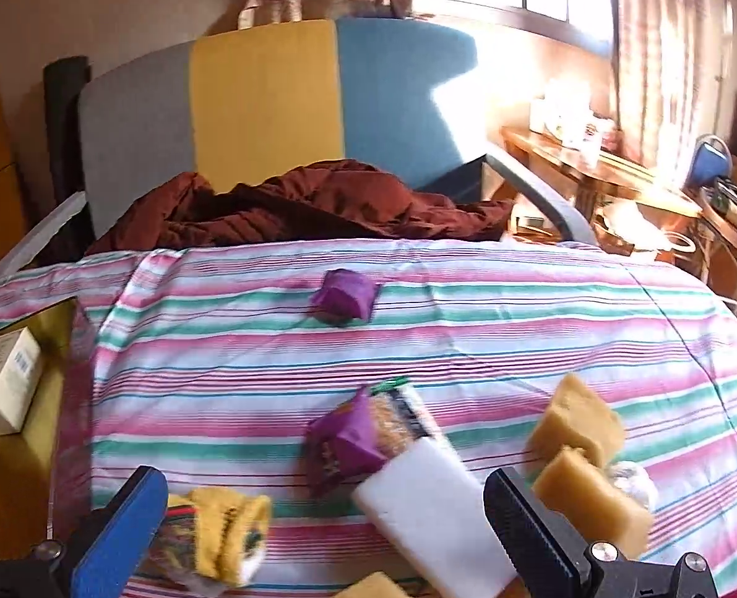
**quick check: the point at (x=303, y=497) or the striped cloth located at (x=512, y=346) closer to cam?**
the point at (x=303, y=497)

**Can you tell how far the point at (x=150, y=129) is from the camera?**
about 82.0 centimetres

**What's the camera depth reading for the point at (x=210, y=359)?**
about 30.3 centimetres

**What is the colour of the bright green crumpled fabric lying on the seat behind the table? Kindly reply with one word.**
Maroon

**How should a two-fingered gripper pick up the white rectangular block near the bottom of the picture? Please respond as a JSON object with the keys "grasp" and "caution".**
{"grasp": "Align the fingers with two opposite long sides of the block and close them gently.", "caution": "Avoid dragging the neighbouring wrapped item or bunching the fabric underneath."}

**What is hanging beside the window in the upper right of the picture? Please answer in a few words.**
A light-coloured curtain

